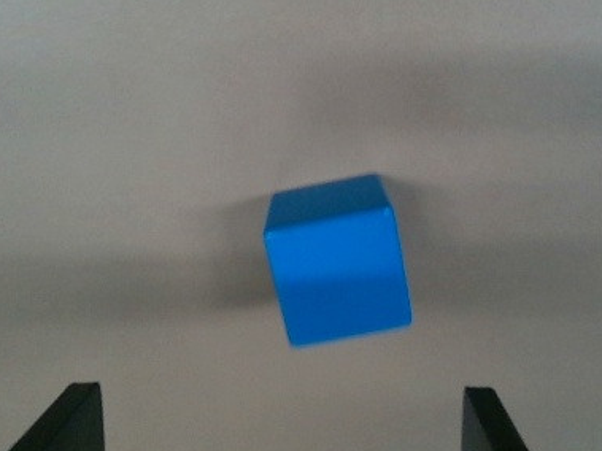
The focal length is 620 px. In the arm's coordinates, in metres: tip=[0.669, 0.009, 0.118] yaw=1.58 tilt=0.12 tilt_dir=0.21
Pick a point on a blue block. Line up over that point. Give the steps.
Blue block: pixel (331, 235)
Spot straight below the gripper: (294, 293)
Error right in the image ≈ 0.014 m
Error up in the image ≈ 0.023 m
Image right, in the arm's axes = (cos(yaw), sin(yaw)) = (cos(1.58), sin(1.58)) = (-0.009, 1.000)
Image up, in the arm's axes = (-sin(yaw), cos(yaw)) = (-1.000, -0.009)
Move = error right × image right + error up × image up = 0.014 × (-0.009, 1.000) + 0.023 × (-1.000, -0.009) = (-0.023, 0.014) m
Goal = tip + move = (0.669, 0.009) + (-0.023, 0.014) = (0.646, 0.023) m
Distance to move = √((-0.023)² + 0.014²) = 0.027 m
Lined up to begin with (within 0.02 m)? 0.027 ≥ 0.02, so no
